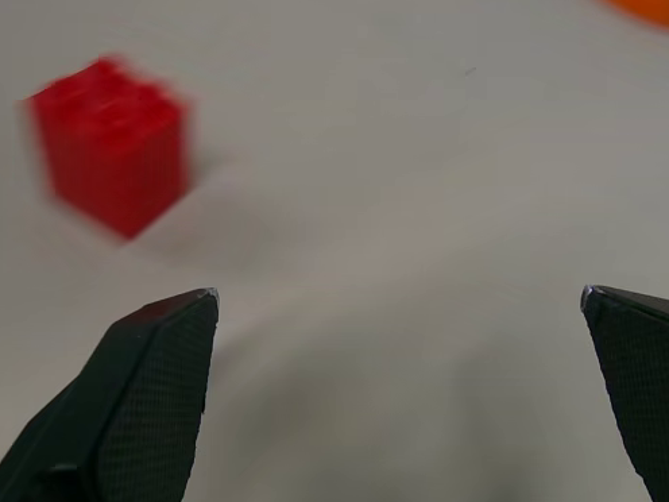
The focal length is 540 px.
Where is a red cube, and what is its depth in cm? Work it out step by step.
Position in the image: (109, 145)
Edges: (58, 80), (169, 206)
Size in the image = √((169 − 58)² + (206 − 80)²) = 168 px
Real size ≈ 4.6 cm
Depth = focal length × real size ÷ size in the image = 540 × 4.6 ÷ 168 = 14.8 cm
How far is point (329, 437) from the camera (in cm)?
12.2
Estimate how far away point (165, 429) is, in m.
0.074
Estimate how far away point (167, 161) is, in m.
0.155
